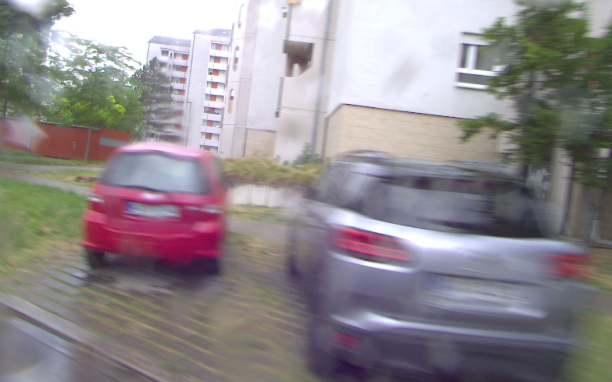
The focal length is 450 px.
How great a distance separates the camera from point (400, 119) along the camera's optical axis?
13.2m

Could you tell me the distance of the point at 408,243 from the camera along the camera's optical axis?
2852mm

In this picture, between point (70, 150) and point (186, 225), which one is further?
point (70, 150)

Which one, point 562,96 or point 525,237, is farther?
point 562,96

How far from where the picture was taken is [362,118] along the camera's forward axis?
1308cm

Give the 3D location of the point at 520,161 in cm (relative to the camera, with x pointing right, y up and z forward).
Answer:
(558, 76, 1228)

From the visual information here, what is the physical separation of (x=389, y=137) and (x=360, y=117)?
1036mm

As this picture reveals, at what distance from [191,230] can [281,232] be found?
4.43m

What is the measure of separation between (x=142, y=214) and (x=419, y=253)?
124 inches

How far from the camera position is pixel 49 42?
19.8m

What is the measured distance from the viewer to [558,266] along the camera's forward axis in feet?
9.92

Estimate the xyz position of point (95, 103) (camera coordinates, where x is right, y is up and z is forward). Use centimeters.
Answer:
(-1226, 494, 2478)

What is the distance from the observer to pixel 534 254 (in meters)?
2.96

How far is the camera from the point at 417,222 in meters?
2.92

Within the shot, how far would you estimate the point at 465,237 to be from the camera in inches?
115

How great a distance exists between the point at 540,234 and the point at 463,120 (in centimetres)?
1101

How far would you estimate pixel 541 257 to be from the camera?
2.91 metres

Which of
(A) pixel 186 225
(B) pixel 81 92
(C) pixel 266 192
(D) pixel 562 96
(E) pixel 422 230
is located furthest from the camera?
(B) pixel 81 92

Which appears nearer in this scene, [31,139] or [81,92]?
[81,92]

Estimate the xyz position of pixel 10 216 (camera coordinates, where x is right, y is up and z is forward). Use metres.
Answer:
(-4.63, -0.40, 6.57)

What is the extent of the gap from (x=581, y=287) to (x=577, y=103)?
8506 mm

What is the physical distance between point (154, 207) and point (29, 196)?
573 centimetres

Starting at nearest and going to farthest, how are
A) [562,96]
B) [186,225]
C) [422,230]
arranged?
[422,230] < [186,225] < [562,96]
